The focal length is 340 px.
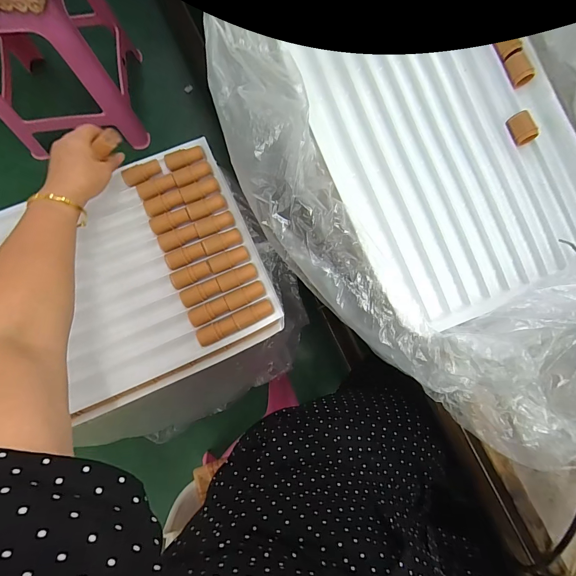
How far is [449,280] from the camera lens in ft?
1.210

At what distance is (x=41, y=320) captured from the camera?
28.5 centimetres

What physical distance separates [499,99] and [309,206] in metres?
0.331

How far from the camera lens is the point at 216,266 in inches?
19.37

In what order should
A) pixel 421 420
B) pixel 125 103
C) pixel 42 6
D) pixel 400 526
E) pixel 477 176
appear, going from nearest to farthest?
pixel 400 526 < pixel 477 176 < pixel 421 420 < pixel 42 6 < pixel 125 103

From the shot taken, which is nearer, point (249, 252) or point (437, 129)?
point (437, 129)

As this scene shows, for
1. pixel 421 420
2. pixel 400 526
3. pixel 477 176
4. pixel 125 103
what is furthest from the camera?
pixel 125 103

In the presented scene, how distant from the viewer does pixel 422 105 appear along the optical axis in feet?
1.386

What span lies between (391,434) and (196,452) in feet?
2.267

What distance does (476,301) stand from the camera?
364 millimetres

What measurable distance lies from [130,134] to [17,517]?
3.570 ft

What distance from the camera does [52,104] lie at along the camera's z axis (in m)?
1.177

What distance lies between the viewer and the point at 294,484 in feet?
1.143

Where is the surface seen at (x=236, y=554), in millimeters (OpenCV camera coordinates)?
(-36, 187, 235)

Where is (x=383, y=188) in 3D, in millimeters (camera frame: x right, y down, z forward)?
(107, -112, 374)

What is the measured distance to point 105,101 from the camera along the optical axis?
0.903m

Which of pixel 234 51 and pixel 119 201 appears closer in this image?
pixel 234 51

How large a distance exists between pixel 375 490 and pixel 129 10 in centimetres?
162.6

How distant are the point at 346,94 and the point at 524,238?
0.273m

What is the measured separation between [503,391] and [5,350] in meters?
0.430

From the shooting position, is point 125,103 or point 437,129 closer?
point 437,129

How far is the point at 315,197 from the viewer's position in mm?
319

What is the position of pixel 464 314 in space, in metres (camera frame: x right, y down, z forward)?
(0.186, 0.028, 0.353)
